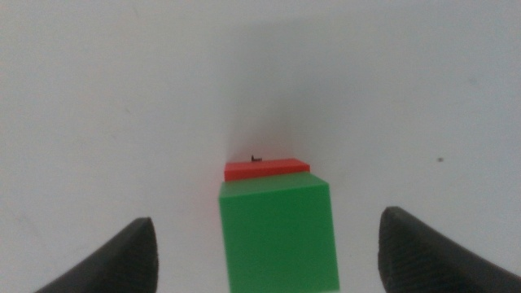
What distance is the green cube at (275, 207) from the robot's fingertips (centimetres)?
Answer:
Estimated at 2.5 cm.
